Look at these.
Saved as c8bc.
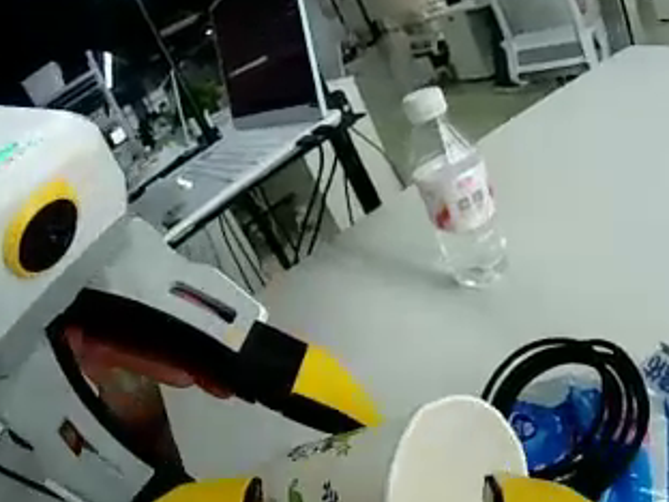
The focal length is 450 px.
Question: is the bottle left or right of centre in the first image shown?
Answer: Right.

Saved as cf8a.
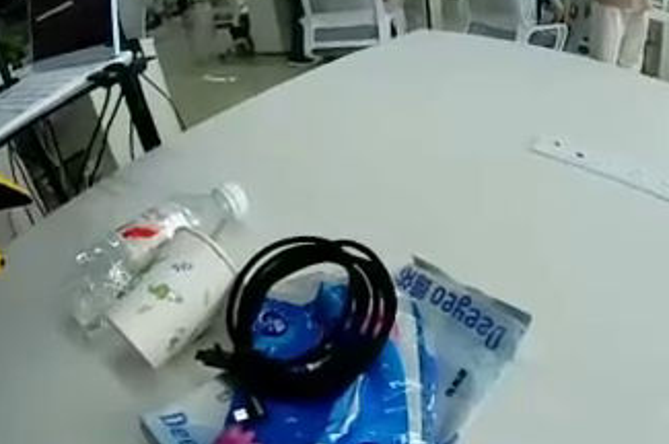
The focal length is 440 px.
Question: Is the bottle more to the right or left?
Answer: Left.

